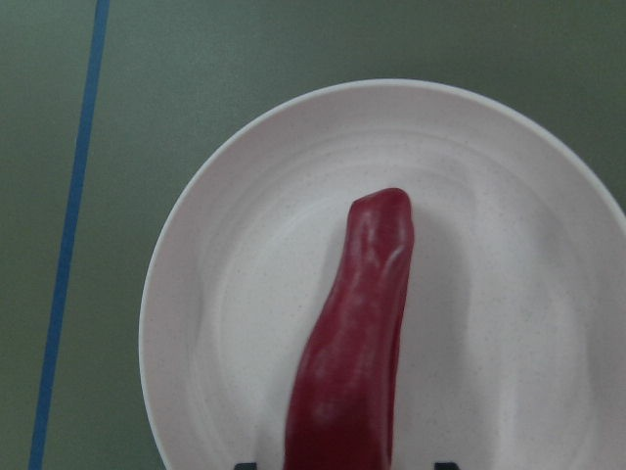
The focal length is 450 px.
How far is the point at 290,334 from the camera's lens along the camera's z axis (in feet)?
0.681

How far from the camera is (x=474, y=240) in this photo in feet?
0.607

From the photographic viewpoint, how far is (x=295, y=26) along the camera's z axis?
235 millimetres

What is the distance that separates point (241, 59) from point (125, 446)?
8.48 inches

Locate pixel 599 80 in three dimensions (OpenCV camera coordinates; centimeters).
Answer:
(11.4, -6.2, 18.1)

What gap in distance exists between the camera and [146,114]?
0.264 metres

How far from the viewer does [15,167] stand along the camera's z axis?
0.300 m

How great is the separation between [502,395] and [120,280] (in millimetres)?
202

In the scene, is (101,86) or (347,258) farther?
(101,86)

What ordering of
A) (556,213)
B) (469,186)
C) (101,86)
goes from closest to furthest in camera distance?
(556,213)
(469,186)
(101,86)

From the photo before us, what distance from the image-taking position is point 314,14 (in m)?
0.232

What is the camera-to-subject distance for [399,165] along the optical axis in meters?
0.198

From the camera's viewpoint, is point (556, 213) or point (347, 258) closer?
point (556, 213)

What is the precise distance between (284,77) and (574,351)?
179 mm

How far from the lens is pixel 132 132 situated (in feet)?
0.874

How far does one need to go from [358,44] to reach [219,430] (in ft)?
0.633

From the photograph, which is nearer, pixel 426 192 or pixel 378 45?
pixel 426 192

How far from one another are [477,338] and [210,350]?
120 mm

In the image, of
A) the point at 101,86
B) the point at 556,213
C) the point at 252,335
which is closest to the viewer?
the point at 556,213

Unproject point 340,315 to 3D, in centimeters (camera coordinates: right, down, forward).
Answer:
(1.1, 3.1, 18.1)

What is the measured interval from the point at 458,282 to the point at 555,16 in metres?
0.119

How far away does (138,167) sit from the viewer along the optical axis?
0.261 meters

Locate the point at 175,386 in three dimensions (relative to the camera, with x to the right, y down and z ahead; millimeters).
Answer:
(-64, 69, 210)
